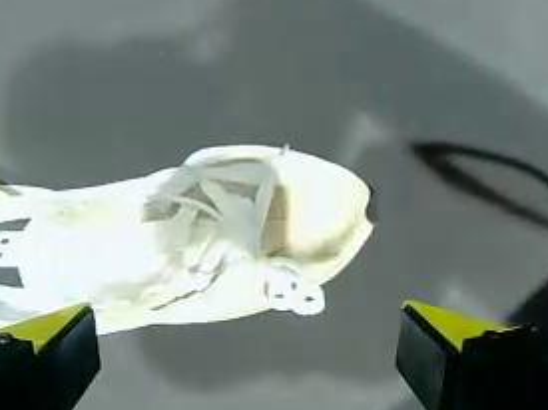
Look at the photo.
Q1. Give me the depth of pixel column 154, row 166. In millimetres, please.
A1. Its depth is about 280 millimetres.

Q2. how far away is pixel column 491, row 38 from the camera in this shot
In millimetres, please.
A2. Roughly 319 millimetres from the viewpoint.

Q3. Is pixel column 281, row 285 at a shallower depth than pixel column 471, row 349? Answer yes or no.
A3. No.

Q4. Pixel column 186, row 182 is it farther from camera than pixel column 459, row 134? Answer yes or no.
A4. No.

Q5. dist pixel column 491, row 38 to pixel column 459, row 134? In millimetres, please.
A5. That's roughly 97 millimetres.

